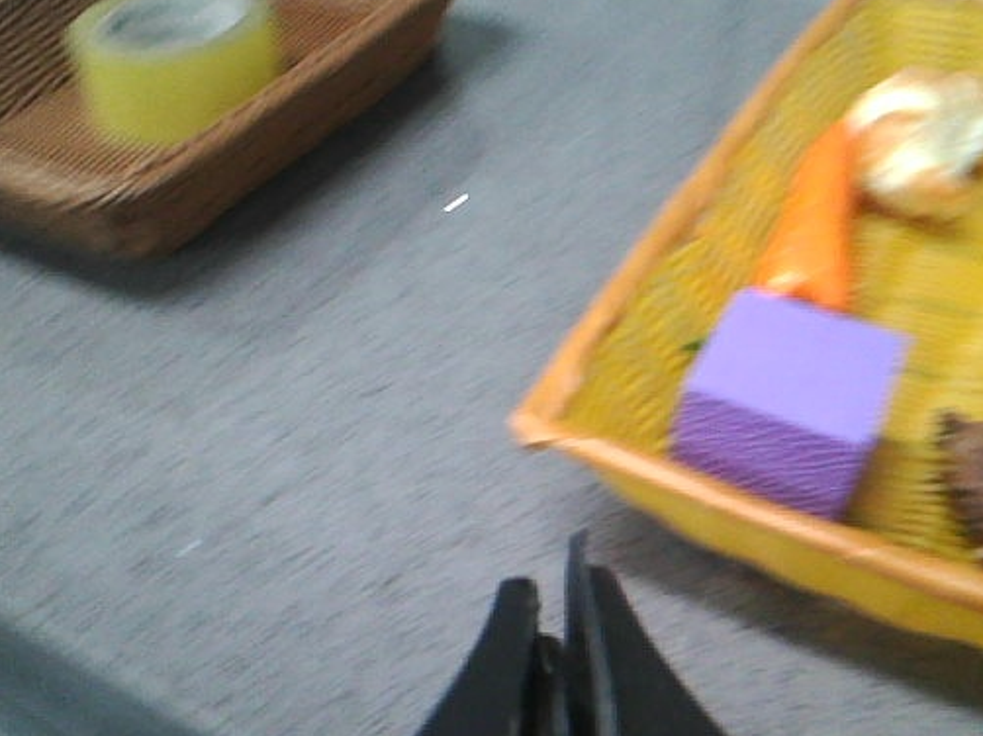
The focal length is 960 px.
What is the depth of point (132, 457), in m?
0.396
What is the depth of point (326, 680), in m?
0.320
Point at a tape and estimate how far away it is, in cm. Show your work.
Location: (167, 53)
Endpoints: (79, 86), (275, 30)
Size in the image = √((275 − 79)² + (86 − 30)²) = 204 px
True size ≈ 11.4 cm
Distance from the camera = focal length × true size ÷ size in the image = 960 × 11.4 ÷ 204 = 53.6 cm
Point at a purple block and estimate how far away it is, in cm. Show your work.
Location: (790, 382)
Endpoints: (692, 369), (878, 430)
Size in the image = √((878 − 692)² + (430 − 369)²) = 196 px
True size ≈ 6.0 cm
Distance from the camera = focal length × true size ÷ size in the image = 960 × 6.0 ÷ 196 = 29.4 cm
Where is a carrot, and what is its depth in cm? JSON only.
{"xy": [803, 265], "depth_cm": 40.5}
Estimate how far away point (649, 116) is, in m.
0.595
